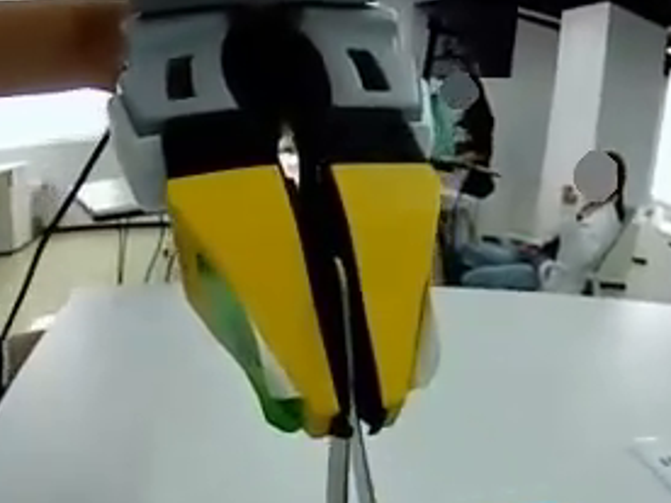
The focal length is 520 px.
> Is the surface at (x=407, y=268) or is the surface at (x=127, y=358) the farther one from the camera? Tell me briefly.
My answer is the surface at (x=127, y=358).
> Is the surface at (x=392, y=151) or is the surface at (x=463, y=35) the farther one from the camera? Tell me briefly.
My answer is the surface at (x=463, y=35).
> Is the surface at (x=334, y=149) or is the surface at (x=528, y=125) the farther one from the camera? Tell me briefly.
My answer is the surface at (x=528, y=125).
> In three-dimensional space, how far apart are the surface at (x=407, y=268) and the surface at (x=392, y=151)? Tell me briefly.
roughly 3.0 cm
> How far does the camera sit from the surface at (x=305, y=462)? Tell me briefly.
34.8 cm, roughly.
